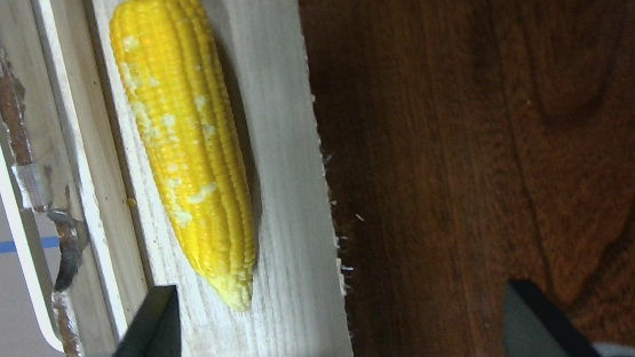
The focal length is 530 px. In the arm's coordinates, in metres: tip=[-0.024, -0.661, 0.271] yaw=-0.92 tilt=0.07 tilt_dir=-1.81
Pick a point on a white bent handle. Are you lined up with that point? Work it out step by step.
White bent handle: pixel (22, 222)
Going straight down, the gripper lands at: (307, 156)
Error right in the picture ~ -0.158 m
Error up in the picture ~ -0.024 m
Picture right, in the arm's axes = (cos(yaw), sin(yaw)) = (cos(-0.92), sin(-0.92)) = (0.606, -0.796)
Picture up, in the arm's axes = (-sin(yaw), cos(yaw)) = (0.796, 0.606)
Move = error right * picture right + error up * picture up = -0.158 * (0.606, -0.796) + (-0.024) * (0.796, 0.606) = (-0.115, 0.111) m
New position = tip + move = (-0.024, -0.661) + (-0.115, 0.111) = (-0.139, -0.550) m
Length of the move = sqrt((-0.115)**2 + 0.111**2) = 0.160 m
Lined up (within 0.02 m)? 0.160 >= 0.02, so no
